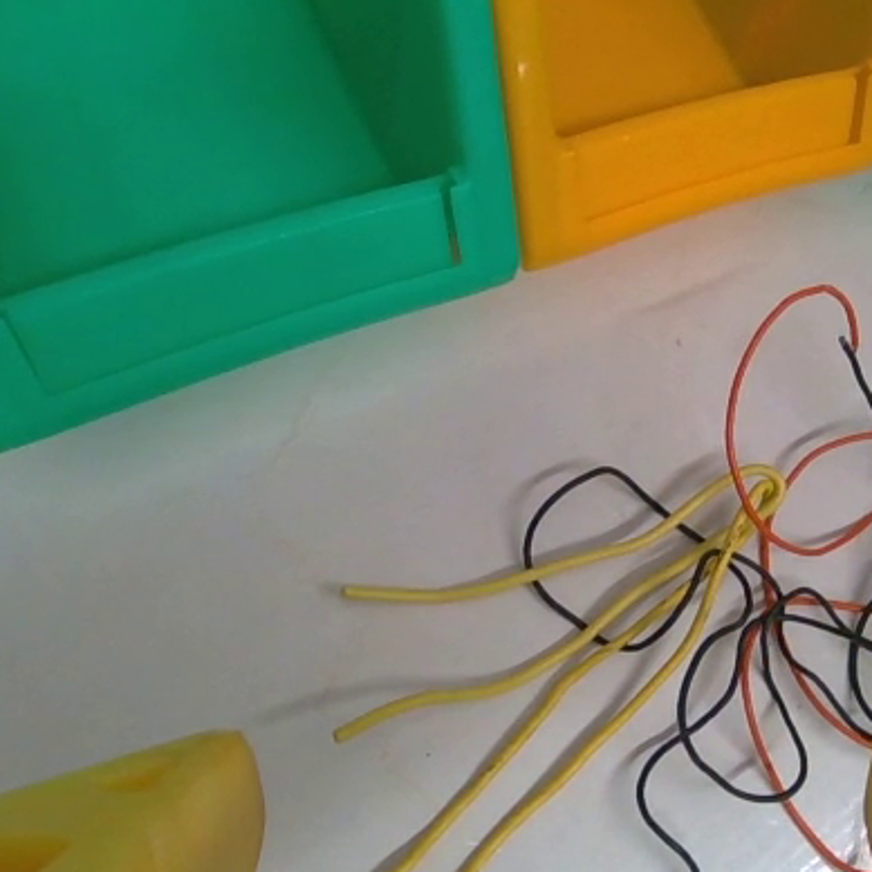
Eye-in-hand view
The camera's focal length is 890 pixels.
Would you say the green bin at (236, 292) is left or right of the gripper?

left

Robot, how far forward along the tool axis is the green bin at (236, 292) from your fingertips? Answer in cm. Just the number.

10.7

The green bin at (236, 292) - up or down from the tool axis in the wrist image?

up

